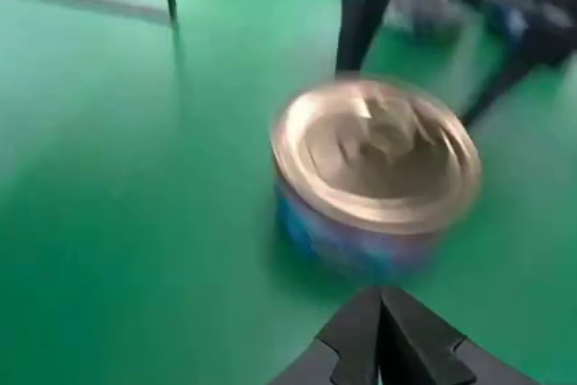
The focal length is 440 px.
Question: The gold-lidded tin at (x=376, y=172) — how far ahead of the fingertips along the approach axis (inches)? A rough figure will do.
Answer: 3 inches

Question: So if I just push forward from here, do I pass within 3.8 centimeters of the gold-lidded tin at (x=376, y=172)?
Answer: Yes

